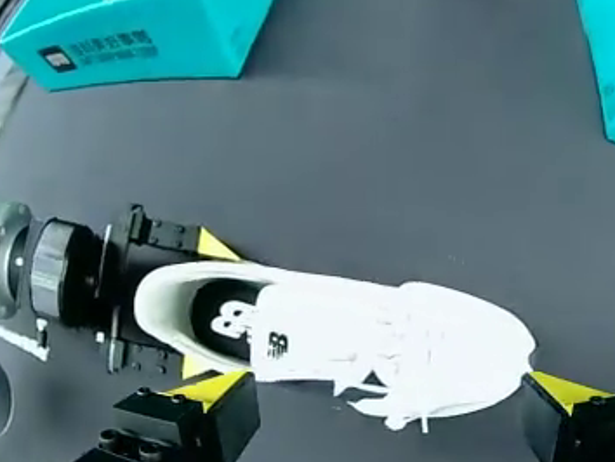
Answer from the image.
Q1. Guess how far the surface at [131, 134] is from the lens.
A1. 38.6 cm

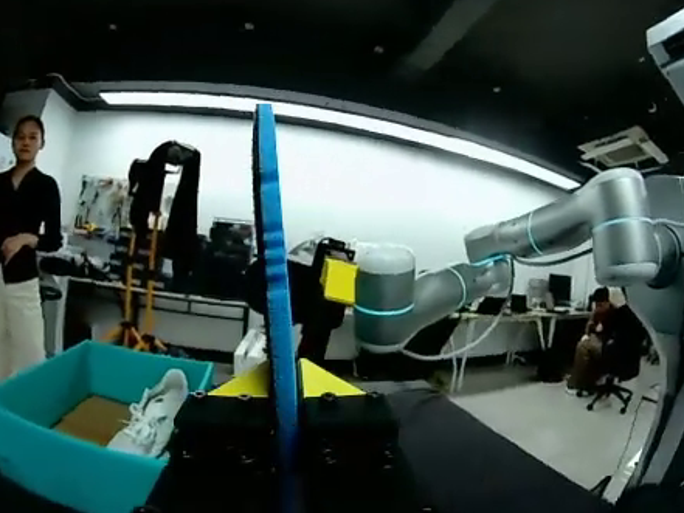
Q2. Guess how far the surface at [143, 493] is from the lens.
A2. 24.9 cm

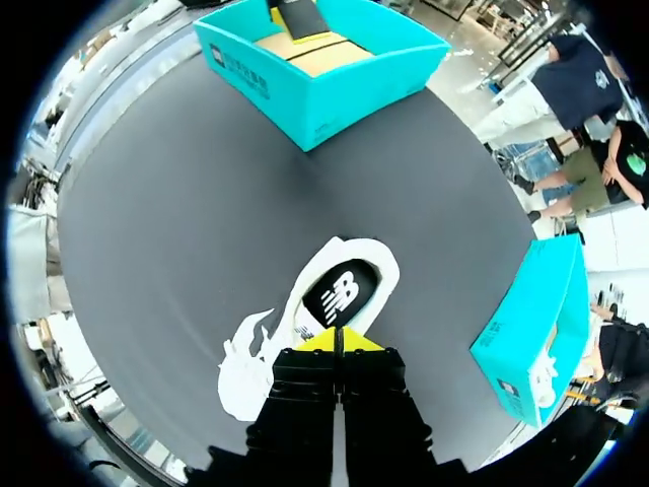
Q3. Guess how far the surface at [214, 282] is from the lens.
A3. 24.8 cm

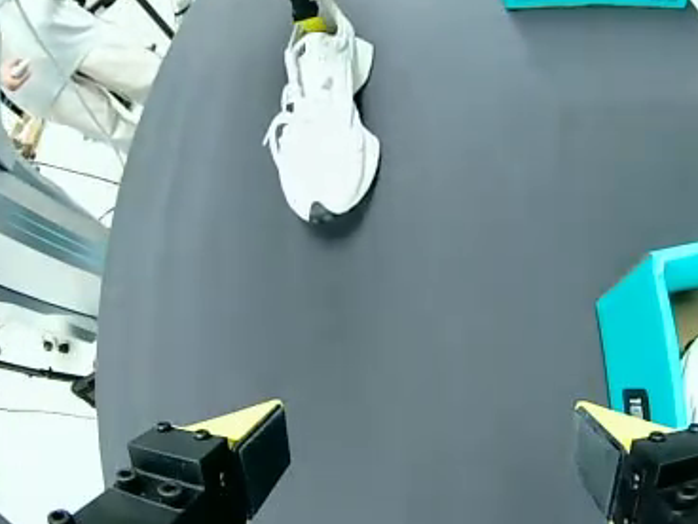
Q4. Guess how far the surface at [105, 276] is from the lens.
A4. 55.1 cm

